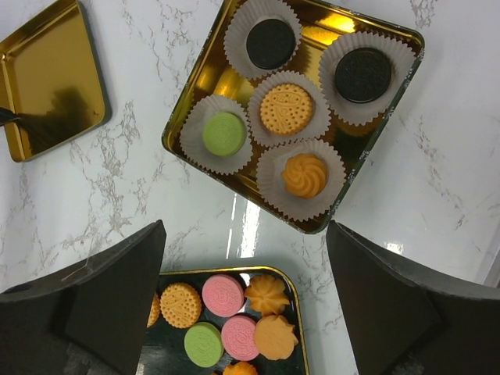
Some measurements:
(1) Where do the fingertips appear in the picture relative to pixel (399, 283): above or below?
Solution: The fingertips appear above pixel (399, 283) in the picture.
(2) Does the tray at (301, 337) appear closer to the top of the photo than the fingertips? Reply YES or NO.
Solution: NO.
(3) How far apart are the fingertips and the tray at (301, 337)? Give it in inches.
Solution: I'd put it at 6.9 in.
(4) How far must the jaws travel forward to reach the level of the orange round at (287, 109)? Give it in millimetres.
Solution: 158 mm along the approach axis.
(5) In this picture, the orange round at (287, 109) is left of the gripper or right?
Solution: The answer is right.
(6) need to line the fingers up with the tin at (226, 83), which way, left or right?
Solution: The tin at (226, 83)? left.
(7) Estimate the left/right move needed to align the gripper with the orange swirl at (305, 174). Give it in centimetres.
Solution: My estimate is 5.3 cm right.
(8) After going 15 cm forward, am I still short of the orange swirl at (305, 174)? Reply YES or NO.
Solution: NO.
